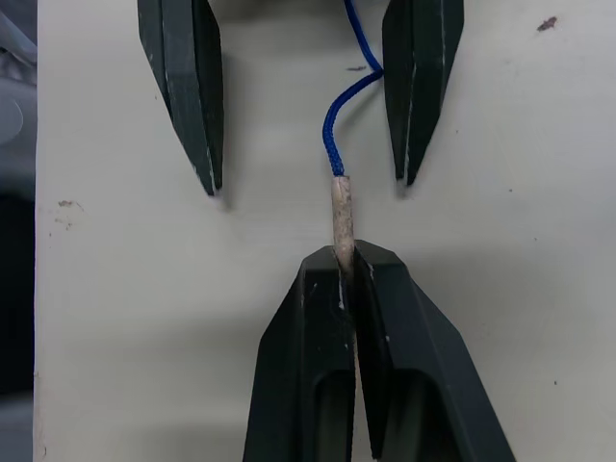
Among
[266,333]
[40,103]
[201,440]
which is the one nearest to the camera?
[266,333]

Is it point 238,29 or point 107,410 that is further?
point 238,29

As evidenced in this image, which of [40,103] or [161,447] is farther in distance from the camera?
[40,103]

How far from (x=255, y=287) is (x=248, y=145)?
0.137ft

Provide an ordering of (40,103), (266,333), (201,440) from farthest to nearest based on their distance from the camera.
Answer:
(40,103), (201,440), (266,333)

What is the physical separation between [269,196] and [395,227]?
36 mm

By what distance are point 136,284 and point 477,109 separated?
111 mm

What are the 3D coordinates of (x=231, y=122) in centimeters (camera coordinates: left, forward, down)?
(2.3, 11.5, -3.2)

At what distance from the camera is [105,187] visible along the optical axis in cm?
11.2

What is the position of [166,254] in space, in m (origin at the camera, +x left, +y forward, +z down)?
(0.040, 0.106, 0.007)

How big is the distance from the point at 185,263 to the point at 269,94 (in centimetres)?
5.7

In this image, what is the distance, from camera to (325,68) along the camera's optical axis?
4.62 inches

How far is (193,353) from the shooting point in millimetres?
98

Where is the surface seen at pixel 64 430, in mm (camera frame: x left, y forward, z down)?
(62, 95, 52)

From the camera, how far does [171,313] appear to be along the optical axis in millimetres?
101

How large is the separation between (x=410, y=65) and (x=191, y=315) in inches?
3.32

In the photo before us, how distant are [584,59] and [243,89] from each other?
0.349 ft

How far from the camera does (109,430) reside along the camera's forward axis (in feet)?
0.311

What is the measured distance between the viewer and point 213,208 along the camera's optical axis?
0.355 feet

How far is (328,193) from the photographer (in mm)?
107

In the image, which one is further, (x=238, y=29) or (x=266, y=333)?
(x=238, y=29)

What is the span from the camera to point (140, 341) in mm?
100

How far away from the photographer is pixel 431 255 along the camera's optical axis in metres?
0.101
